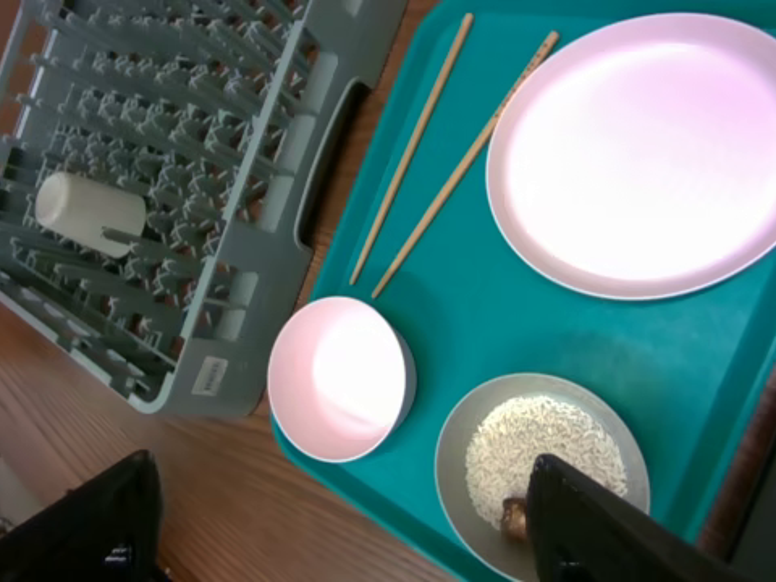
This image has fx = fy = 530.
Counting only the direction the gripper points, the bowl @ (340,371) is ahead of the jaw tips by eleven inches.
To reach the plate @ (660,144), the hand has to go right.
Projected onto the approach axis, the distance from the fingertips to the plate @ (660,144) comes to eleven inches.
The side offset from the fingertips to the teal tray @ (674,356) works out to eight inches to the right.
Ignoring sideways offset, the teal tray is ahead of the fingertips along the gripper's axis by eight inches.
